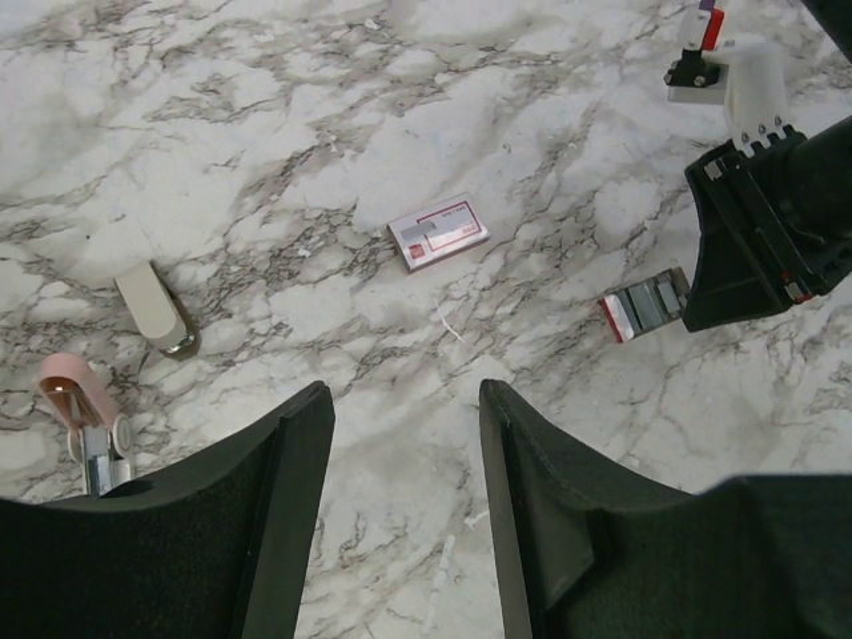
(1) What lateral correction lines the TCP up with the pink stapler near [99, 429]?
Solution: 19.2 cm to the left
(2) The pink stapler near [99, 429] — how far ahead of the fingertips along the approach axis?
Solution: 7.2 cm
